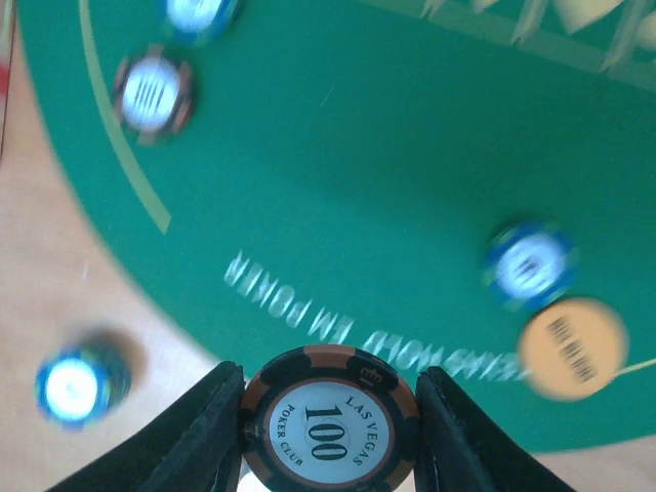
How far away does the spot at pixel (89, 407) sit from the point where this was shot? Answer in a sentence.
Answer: Relative to the camera, the spot at pixel (89, 407) sits at a depth of 7.8 inches.
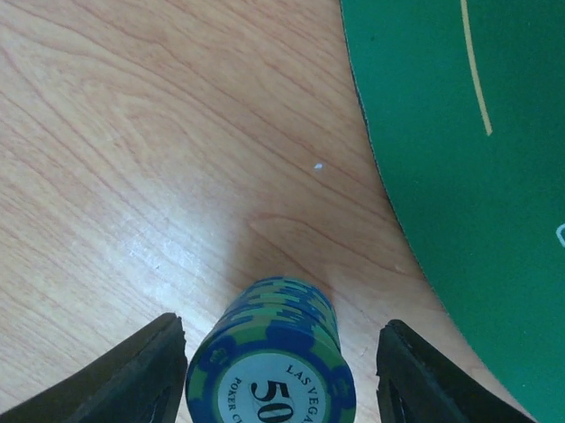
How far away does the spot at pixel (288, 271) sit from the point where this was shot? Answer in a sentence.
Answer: Relative to the camera, the spot at pixel (288, 271) sits at a depth of 4.9 inches.
